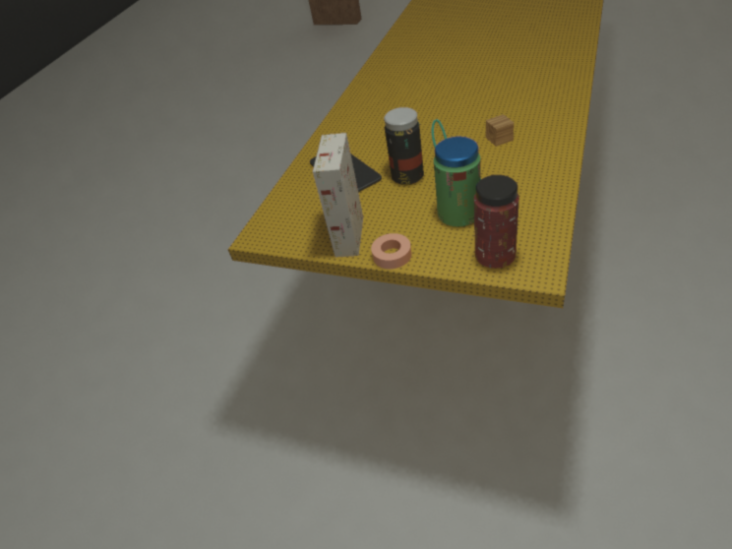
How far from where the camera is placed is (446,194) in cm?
83.2

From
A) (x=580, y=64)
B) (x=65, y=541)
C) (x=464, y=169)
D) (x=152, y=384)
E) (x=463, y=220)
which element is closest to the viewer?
(x=464, y=169)

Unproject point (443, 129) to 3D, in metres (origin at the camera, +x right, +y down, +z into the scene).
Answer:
(0.155, -0.291, 1.084)

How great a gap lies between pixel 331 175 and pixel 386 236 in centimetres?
15.0

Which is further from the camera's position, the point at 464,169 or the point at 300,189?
the point at 300,189

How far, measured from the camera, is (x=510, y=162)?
38.55 inches

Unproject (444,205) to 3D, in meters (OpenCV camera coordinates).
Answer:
(0.123, -0.109, 0.850)

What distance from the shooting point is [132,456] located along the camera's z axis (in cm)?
142.4

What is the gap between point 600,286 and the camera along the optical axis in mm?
1580

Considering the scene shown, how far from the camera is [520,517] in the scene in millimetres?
1164

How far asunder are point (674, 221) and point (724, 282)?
280mm

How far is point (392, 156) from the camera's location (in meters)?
0.942

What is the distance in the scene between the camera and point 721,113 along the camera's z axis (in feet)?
6.889

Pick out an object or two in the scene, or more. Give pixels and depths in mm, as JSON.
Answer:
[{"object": "box", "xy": [338, 194], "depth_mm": 780}, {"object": "jar", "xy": [457, 180], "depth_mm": 806}]

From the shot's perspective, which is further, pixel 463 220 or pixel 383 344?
pixel 383 344

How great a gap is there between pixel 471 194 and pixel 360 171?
0.868 feet

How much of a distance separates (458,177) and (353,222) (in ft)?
0.567

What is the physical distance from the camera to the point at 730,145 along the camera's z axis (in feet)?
6.408
